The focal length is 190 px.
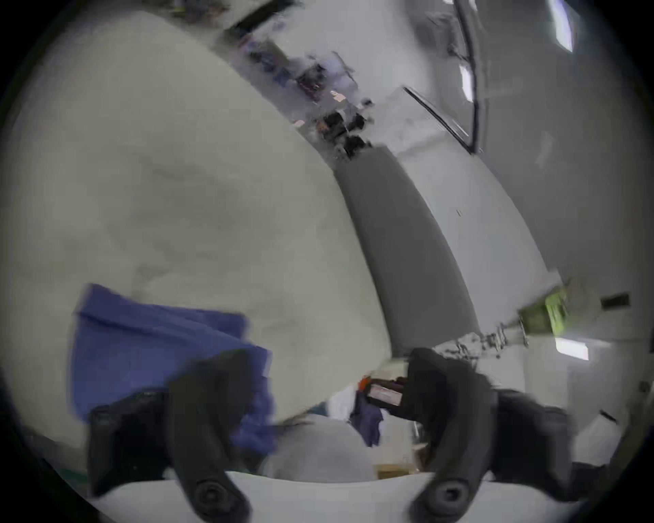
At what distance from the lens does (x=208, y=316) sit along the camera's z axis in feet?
0.824

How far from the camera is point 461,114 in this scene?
4.794m

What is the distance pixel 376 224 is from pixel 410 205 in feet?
0.837

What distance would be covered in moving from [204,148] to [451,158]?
27.446 feet

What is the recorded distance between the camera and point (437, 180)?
19.491 feet

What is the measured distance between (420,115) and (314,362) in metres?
9.730

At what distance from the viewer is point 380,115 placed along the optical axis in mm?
6201

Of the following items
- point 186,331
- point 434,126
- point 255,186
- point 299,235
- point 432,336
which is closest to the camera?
point 186,331

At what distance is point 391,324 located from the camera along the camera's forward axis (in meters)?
1.007

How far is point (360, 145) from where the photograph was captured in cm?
484.6

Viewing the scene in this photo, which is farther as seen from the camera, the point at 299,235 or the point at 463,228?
the point at 463,228

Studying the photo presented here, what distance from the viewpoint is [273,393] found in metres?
0.292

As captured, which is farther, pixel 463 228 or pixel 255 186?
pixel 463 228

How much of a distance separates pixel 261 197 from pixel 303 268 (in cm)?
23.4

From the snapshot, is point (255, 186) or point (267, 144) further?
point (267, 144)

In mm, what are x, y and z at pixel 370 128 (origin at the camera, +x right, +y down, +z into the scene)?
(1807, -5586, 6768)

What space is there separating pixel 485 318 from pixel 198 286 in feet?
22.134

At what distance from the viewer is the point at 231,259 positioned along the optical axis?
1.091 ft

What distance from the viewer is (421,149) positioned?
6485mm

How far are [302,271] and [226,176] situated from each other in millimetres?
326

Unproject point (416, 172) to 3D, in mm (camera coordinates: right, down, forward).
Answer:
(3368, -3379, 6346)

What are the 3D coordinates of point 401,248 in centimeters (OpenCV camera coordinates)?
(43.7, -8.1, 109.5)

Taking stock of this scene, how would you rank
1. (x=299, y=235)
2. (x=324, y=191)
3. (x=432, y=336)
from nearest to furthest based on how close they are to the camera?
(x=299, y=235), (x=432, y=336), (x=324, y=191)
